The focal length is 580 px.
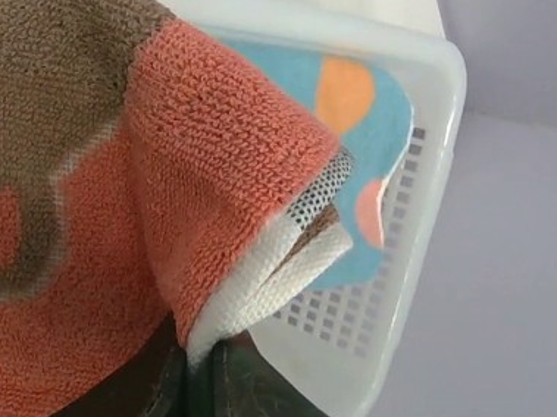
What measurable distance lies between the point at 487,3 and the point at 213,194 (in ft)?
1.391

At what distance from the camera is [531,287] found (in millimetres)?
434

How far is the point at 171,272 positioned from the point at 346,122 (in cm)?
20.9

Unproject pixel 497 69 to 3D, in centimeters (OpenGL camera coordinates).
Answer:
(18.4, 11.7, -51.4)

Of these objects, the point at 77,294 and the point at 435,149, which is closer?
the point at 77,294

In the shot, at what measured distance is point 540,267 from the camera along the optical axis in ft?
1.442

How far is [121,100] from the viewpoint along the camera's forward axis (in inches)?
4.98

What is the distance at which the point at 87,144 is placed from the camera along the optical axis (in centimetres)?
13.3

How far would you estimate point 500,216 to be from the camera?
0.476 m

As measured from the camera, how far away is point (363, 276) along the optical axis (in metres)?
0.365

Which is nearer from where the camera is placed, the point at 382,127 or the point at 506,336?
the point at 382,127

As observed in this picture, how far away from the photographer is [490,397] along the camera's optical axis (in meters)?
0.401

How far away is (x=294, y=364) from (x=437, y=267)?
0.151m

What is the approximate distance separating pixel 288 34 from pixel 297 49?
0.042 feet

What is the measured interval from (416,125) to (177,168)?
0.259 m

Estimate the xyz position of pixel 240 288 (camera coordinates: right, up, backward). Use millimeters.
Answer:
(-7, -15, -110)

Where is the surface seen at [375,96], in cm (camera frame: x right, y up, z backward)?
(5.1, 6.0, -31.9)

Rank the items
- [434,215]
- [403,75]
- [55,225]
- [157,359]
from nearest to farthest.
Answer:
[157,359], [55,225], [403,75], [434,215]

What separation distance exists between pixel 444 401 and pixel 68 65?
36.7 cm

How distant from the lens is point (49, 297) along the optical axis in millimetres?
142

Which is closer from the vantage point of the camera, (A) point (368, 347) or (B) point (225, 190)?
(B) point (225, 190)

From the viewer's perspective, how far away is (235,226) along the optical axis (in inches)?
4.31

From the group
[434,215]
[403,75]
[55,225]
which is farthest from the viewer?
[434,215]
